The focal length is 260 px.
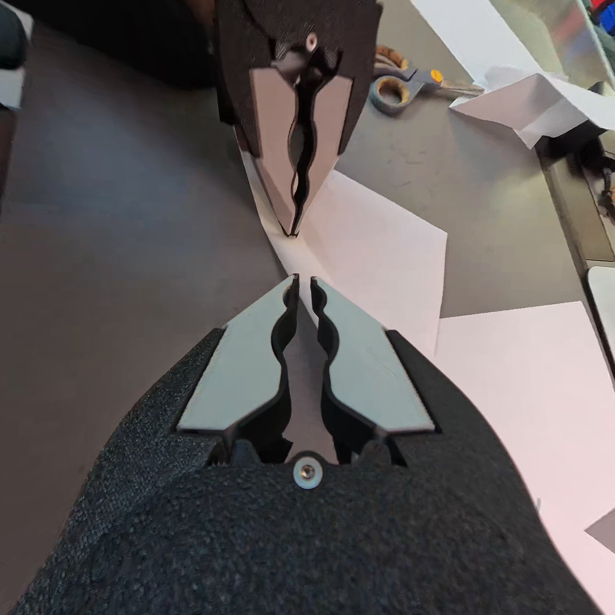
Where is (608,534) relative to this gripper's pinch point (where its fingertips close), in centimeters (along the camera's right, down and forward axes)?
(29.8, 24.0, 10.4)

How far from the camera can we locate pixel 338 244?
229 millimetres

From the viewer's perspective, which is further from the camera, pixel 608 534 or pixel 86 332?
pixel 608 534

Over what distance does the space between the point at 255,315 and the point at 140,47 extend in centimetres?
24.2

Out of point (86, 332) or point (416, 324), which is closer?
point (86, 332)

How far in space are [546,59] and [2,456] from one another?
87.2 centimetres

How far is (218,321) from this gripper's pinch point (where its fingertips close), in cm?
7.1

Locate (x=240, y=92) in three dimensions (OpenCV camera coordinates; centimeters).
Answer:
(-3.5, -11.1, 13.3)

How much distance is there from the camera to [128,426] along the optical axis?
0.064 metres

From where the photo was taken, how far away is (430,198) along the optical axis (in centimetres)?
28.4

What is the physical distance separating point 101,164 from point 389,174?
9.84 inches

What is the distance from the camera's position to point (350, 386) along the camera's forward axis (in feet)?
0.246

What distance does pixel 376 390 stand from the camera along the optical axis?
0.074 metres

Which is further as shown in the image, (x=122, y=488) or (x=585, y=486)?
(x=585, y=486)

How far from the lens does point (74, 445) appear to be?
13.8 centimetres

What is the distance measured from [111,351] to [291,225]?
145mm

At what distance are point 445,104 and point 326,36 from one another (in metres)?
0.292

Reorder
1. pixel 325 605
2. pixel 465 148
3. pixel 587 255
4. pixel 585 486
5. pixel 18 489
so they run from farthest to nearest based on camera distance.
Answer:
pixel 587 255 > pixel 465 148 > pixel 585 486 > pixel 18 489 > pixel 325 605

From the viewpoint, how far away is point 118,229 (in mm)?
172

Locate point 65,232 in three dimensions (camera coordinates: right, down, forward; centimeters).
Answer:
(-15.1, -4.7, 16.1)

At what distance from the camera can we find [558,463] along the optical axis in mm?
256

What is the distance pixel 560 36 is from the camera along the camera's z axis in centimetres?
244.4

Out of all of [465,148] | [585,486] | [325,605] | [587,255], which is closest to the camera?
[325,605]

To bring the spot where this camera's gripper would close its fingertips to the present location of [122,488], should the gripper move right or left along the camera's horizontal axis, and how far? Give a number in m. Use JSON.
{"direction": "left", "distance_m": 0.038}

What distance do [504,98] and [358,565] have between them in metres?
0.473

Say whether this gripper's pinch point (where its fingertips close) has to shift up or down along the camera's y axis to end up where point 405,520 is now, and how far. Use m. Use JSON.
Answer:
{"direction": "down", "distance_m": 0.052}

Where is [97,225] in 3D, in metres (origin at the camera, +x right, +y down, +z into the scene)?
(-0.137, -0.053, 0.168)
